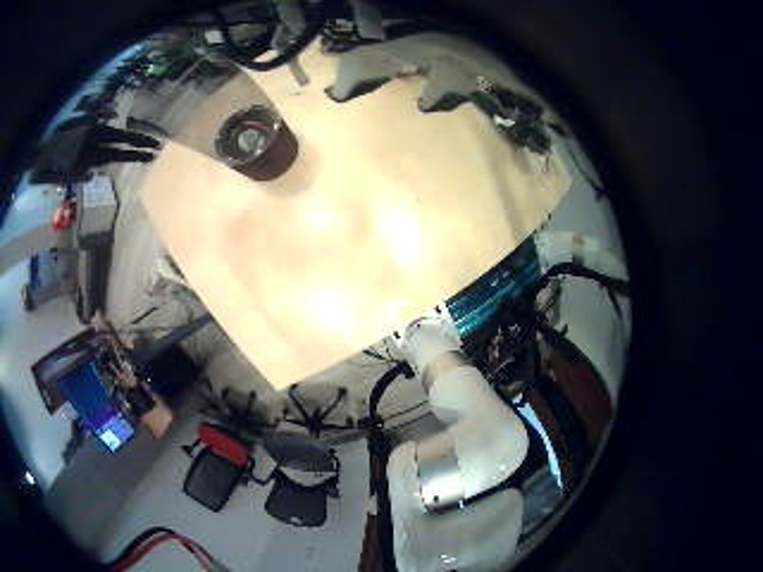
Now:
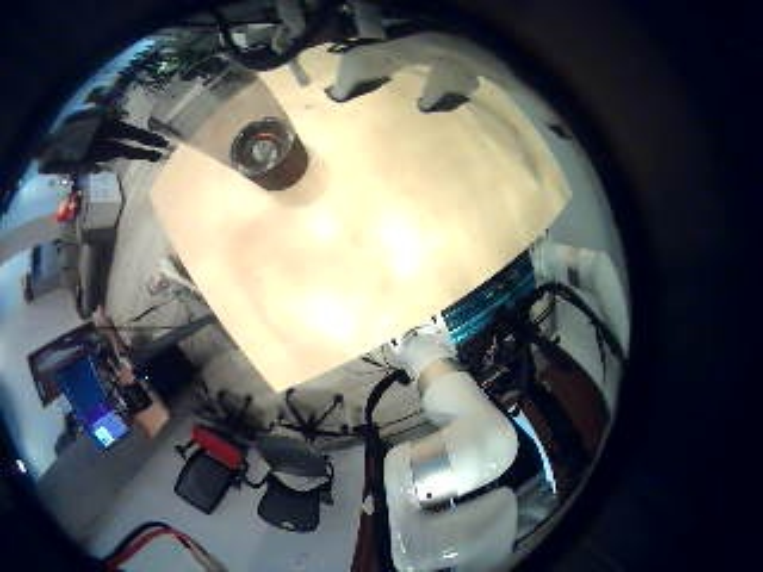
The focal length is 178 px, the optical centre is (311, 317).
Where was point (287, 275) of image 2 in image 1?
[283, 269]
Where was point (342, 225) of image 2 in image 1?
[338, 214]
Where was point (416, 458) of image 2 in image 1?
[420, 459]
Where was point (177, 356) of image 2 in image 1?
[179, 356]
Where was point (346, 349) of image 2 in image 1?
[348, 343]
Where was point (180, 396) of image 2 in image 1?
[183, 396]
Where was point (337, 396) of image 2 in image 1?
[341, 390]
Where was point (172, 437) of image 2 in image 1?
[178, 437]
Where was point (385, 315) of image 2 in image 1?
[386, 307]
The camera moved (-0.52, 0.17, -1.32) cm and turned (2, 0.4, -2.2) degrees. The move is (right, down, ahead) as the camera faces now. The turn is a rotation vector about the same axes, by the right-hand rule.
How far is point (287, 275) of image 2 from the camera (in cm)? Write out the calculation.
Same point in image 1: (283, 269)
Lens distortion: small
Without the rotation = (283, 269) rotated by (-2, -0.4, 2.2) degrees = (284, 275)
Disparity in x = 284 - 287 = -3 px, too small to triangulate
Depth ≈ 35.2 cm
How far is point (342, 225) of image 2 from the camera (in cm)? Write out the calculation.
Same point in image 1: (338, 214)
Lens distortion: too large to triangulate
Depth ≈ 29.9 cm
